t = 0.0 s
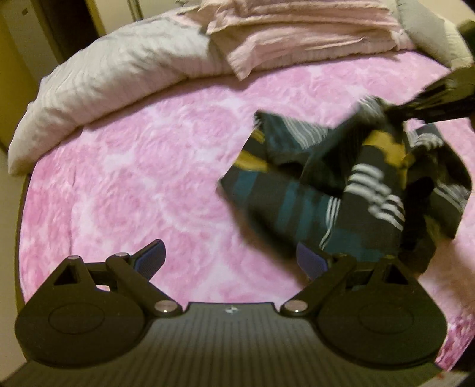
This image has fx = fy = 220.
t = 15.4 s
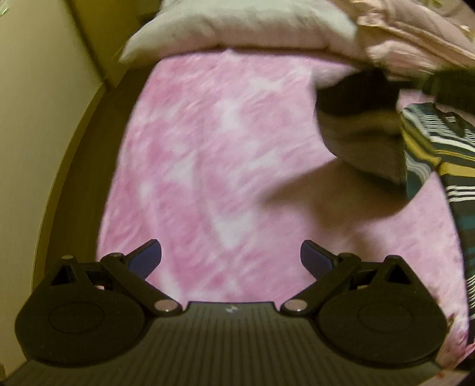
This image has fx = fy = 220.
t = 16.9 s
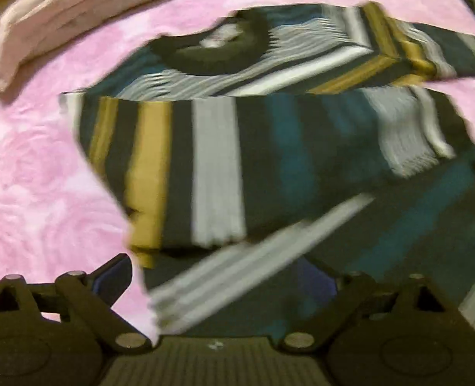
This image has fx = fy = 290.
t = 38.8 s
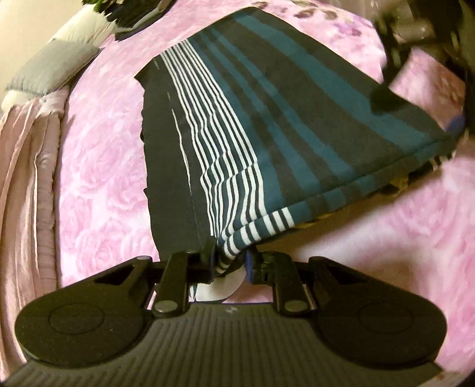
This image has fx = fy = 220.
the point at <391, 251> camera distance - 15.4cm.
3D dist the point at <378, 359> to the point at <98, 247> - 34.7cm.
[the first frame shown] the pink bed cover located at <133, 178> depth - 37.9cm.
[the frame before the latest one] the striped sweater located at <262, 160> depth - 27.4cm.
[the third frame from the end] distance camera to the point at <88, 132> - 117.9cm.
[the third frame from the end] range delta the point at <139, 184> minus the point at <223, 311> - 25.6cm.
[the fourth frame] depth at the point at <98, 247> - 28.2cm.
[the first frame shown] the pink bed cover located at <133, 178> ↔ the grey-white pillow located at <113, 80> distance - 25.1cm.
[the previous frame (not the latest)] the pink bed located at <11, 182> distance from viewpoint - 27.4cm.
